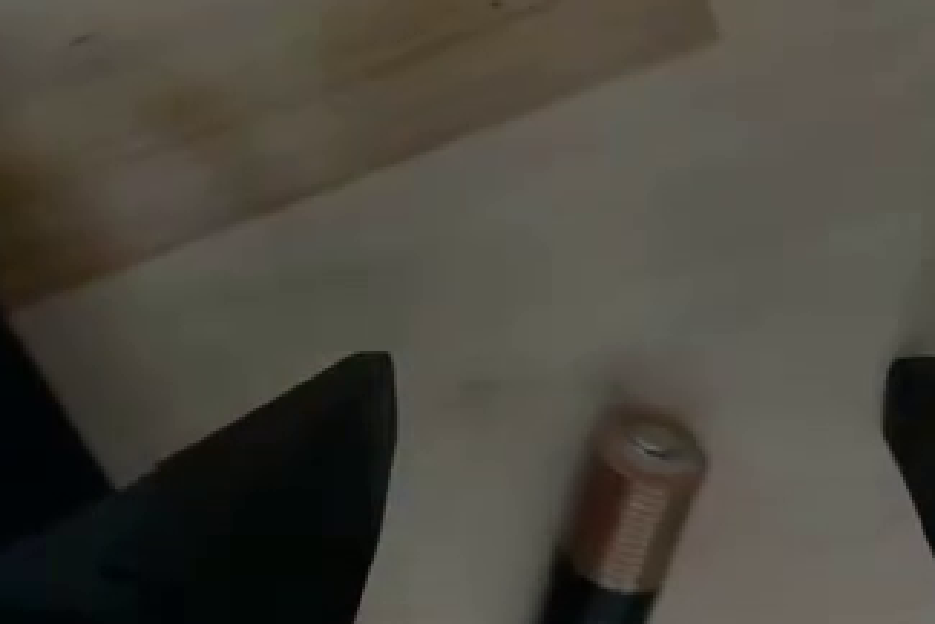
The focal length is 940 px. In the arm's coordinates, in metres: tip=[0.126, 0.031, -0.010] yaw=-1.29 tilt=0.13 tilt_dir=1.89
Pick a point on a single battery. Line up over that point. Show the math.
Single battery: at (611, 573)
Where the gripper would land: (645, 391)
Gap right in the picture ≈ -0.003 m
Gap up in the picture ≈ -0.025 m
Picture right, in the arm's axes = (cos(yaw), sin(yaw)) = (cos(-1.29), sin(-1.29)) = (0.277, -0.961)
Picture up, in the arm's axes = (-sin(yaw), cos(yaw)) = (0.961, 0.277)
Move = gap right × picture right + gap up × picture up = -0.003 × (0.277, -0.961) + (-0.025) × (0.961, 0.277) = (-0.025, -0.004) m
Target = tip + move = (0.126, 0.031) + (-0.025, -0.004) = (0.101, 0.027) m
Distance to move = √((-0.025)² + (-0.004)²) = 0.025 m
Lined up already (within 0.02 m)? 0.025 ≥ 0.02, so no
